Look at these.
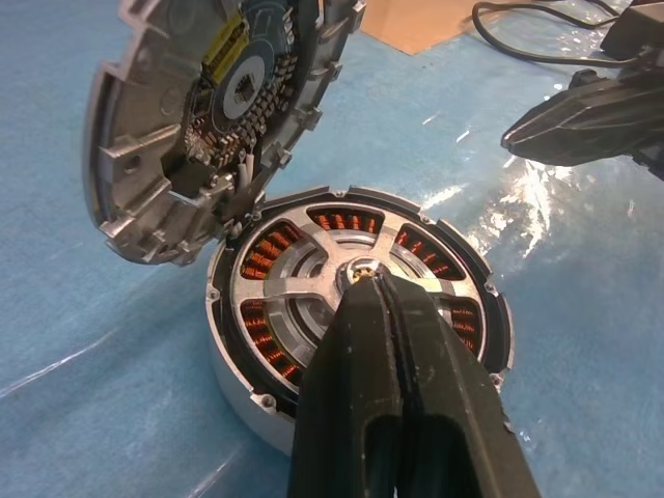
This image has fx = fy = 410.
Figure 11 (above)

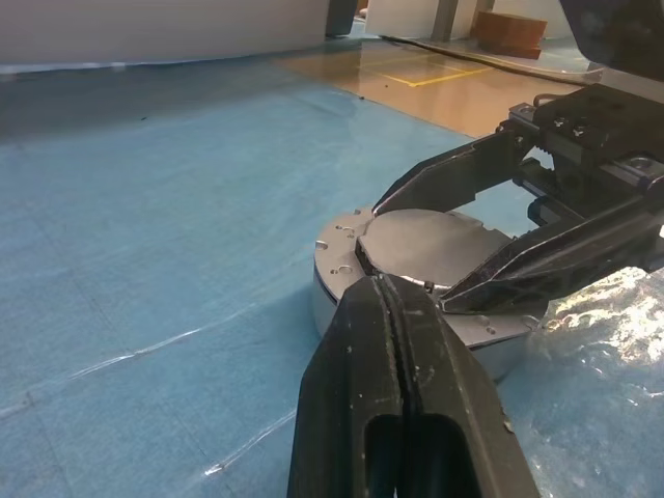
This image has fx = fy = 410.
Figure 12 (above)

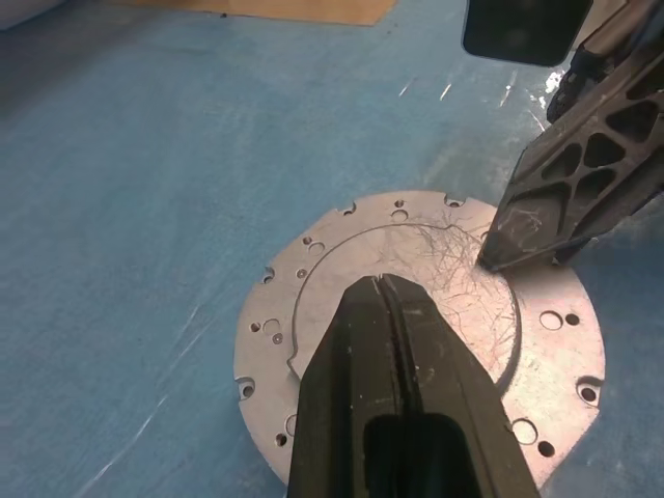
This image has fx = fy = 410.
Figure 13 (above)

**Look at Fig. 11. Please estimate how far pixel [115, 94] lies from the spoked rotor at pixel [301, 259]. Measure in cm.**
7.9

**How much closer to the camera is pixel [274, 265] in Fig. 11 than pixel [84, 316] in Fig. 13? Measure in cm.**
4.8

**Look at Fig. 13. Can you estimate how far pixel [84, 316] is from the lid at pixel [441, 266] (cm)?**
15.6

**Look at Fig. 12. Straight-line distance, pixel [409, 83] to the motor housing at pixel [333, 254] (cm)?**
49.4

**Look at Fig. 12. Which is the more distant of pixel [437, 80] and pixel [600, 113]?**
pixel [437, 80]

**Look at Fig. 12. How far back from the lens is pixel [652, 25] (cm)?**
12.2

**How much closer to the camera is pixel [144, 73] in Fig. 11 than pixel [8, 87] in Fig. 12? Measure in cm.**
36.9

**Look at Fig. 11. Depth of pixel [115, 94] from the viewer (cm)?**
6.1

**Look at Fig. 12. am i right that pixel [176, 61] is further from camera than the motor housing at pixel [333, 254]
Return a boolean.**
True

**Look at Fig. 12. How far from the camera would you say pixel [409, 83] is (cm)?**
57.8

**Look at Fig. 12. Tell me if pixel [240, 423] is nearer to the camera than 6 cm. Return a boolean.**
False

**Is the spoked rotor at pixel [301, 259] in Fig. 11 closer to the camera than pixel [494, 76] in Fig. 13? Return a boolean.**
True

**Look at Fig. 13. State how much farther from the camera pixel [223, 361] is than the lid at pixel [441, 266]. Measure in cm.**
3.4

